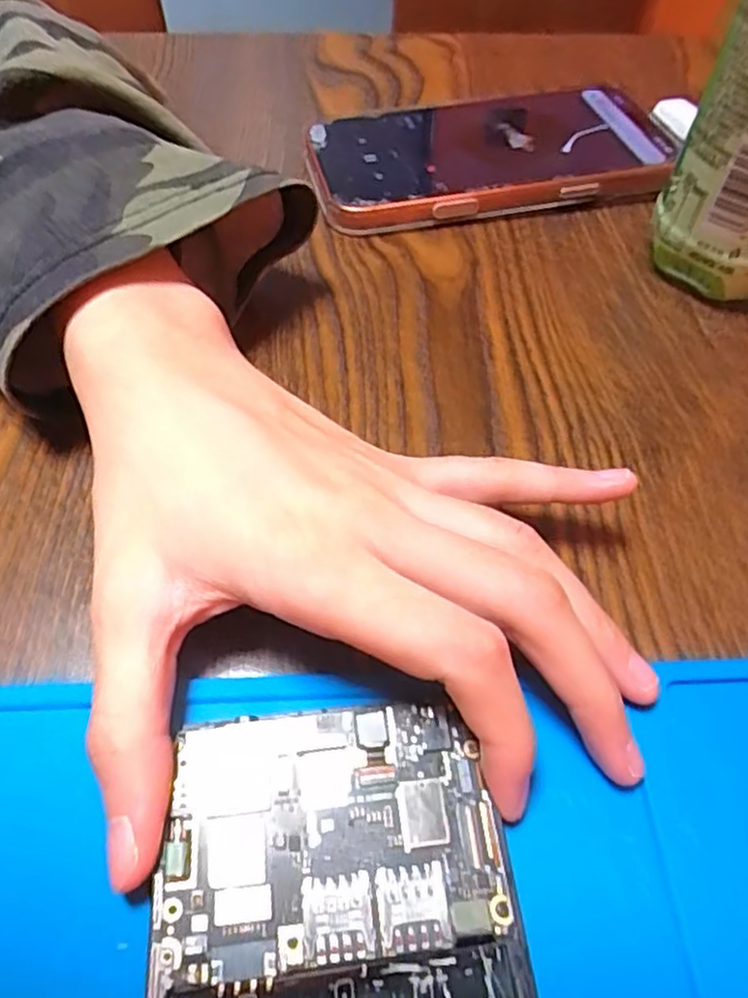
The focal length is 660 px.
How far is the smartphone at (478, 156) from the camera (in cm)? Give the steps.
Edges: (313, 184), (667, 138)
Real size parallel to the image plane: about 16.4 cm
Apparent size = sqrt((667 - 313)^2 + (184 - 138)^2) = 357 px
Depth = focal length * real size / apparent size = 660 * 16.4 / 357 = 30.3 cm
